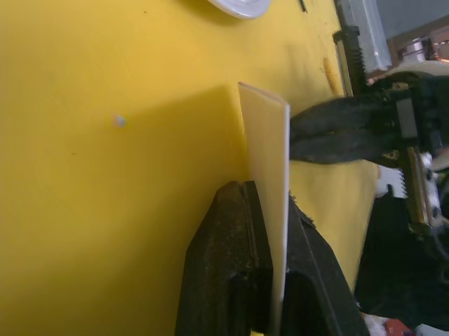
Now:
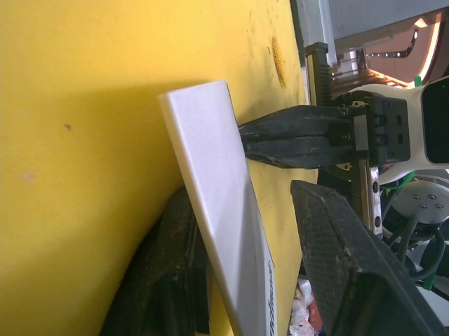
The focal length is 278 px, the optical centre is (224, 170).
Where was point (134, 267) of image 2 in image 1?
on the gripper
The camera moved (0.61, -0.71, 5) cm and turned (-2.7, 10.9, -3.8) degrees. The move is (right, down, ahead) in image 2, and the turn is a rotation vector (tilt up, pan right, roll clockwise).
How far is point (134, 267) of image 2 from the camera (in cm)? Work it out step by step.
In image 1: it moves with the camera, so can't triangulate
Depth by eye: about 6.2 cm
